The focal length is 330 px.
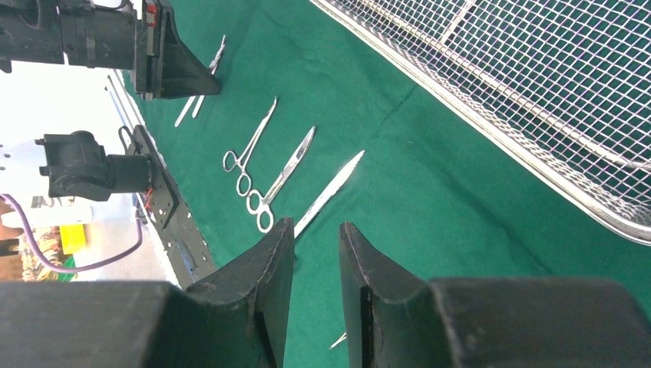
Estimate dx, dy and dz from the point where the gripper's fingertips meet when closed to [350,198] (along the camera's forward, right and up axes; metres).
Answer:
(0.143, 0.028, 0.009)

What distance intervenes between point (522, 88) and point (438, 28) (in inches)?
2.90

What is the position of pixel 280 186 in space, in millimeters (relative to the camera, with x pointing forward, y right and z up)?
(352, -43, 2)

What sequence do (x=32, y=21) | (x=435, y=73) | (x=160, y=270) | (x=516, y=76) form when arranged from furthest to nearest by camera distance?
(x=160, y=270) > (x=32, y=21) > (x=435, y=73) > (x=516, y=76)

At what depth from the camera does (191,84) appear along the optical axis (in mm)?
392

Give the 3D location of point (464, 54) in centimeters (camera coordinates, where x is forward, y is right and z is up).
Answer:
(22.8, 9.8, 9.2)

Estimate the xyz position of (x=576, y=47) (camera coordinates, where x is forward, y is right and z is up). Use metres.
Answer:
(0.185, 0.143, 0.079)

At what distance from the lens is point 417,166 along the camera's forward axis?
0.251m

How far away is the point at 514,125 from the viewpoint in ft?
0.679

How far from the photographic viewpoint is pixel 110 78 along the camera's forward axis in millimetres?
702

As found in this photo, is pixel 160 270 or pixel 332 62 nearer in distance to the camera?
pixel 332 62

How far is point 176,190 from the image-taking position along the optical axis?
51.0 centimetres

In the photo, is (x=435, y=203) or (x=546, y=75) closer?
(x=546, y=75)

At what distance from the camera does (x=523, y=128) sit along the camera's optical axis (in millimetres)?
202

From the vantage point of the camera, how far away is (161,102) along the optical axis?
539 mm

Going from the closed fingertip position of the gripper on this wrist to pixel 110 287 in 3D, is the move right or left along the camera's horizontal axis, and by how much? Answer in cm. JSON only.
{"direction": "left", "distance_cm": 1.9}

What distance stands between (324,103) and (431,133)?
110 mm

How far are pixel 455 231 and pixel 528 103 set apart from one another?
0.094 metres

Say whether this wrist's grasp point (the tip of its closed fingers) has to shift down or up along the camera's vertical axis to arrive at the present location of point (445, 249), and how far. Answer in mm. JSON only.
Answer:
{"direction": "down", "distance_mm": 26}

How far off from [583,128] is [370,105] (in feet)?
0.476

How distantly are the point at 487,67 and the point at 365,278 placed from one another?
198 millimetres

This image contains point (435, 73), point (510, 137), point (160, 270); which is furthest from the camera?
point (160, 270)

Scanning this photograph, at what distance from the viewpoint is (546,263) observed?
197 mm

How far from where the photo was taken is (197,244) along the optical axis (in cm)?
47.2

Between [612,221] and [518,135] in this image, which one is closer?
[612,221]

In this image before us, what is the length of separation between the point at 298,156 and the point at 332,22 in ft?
0.421

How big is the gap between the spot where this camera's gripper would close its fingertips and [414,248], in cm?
13.1
